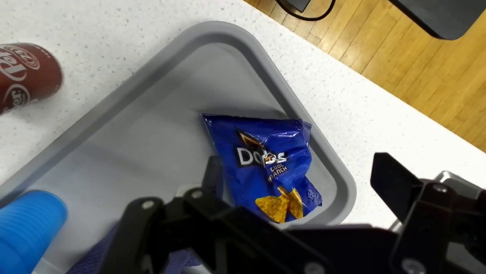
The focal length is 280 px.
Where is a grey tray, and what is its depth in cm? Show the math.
Location: (134, 150)
Edges: (54, 193), (273, 63)
Size in the image = √((273 - 54)² + (193 - 63)²) = 255 px
Physical size ≈ 30.4 cm
Distance from the camera = focal length · physical size / size in the image = 280 · 30.4 / 255 = 33.4 cm
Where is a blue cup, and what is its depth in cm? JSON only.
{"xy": [34, 215], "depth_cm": 30.0}
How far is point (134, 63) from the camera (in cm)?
29.5
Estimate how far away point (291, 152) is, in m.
0.289
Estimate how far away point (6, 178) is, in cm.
33.1
